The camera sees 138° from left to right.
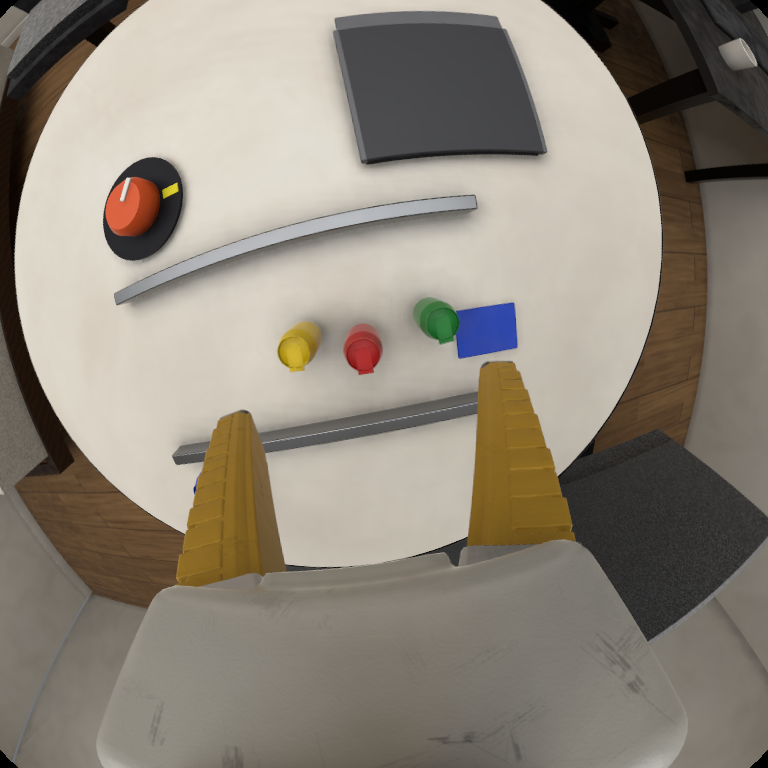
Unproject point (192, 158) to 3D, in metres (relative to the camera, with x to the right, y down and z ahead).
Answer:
(-0.217, -0.256, 0.253)

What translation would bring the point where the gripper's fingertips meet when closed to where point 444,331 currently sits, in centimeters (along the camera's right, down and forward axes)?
(6.2, -6.0, 10.6)

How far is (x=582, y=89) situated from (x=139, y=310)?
64.5cm

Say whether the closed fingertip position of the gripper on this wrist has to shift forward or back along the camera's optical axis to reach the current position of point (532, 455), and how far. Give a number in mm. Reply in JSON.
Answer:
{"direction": "back", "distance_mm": 87}

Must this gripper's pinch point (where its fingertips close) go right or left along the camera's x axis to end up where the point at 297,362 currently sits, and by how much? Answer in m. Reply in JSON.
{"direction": "left", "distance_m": 0.067}

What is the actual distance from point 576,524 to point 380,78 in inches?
33.05

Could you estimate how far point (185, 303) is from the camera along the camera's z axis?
31.3cm

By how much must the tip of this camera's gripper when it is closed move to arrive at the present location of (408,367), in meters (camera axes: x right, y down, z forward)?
(0.037, -0.032, 0.190)

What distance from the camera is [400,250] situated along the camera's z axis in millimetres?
312

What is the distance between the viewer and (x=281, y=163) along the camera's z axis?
0.883 feet

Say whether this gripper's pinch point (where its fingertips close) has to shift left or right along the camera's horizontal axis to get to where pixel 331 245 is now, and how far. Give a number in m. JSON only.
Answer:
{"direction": "left", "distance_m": 0.045}

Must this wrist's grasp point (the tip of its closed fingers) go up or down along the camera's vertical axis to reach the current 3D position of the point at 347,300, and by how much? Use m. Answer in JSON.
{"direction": "up", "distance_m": 0.101}

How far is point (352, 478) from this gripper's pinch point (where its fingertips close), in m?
0.27

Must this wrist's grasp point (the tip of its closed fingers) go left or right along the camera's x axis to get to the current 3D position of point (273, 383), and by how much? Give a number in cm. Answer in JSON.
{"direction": "left", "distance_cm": 11.8}

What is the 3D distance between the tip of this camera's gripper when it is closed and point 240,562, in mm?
111

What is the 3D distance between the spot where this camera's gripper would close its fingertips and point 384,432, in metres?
0.19

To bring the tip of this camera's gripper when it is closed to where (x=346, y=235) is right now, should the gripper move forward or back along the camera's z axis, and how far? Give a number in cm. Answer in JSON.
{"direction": "forward", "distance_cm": 13.5}

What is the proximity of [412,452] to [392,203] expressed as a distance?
0.29m

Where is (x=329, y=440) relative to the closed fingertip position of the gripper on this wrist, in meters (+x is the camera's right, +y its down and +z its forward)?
(-0.052, 0.050, 0.185)

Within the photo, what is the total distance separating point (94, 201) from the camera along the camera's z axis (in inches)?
9.77
